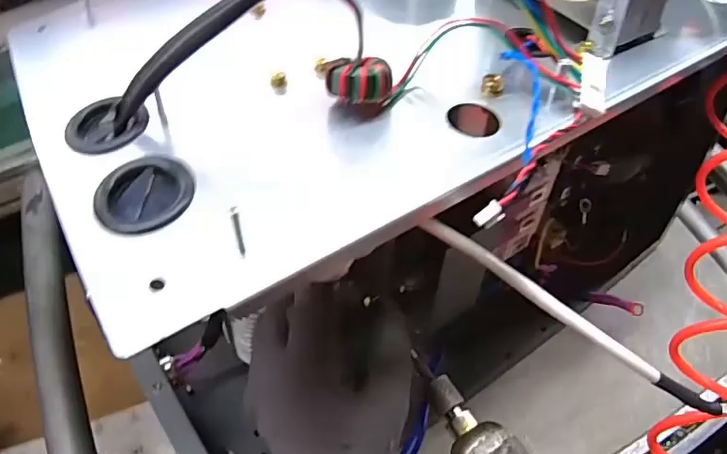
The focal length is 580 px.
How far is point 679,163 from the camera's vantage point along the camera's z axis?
0.563 meters

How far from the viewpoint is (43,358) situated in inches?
19.22

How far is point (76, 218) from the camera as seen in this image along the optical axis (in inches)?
8.15

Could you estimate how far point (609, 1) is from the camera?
0.277 meters

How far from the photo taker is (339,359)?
0.288m

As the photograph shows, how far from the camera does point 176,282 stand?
0.189 meters

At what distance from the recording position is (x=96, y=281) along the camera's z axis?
18.7cm

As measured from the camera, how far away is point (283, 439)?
28.9 cm

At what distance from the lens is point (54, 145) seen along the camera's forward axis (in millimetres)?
236

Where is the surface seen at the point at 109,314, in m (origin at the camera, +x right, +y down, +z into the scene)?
(-0.085, 0.029, 0.178)
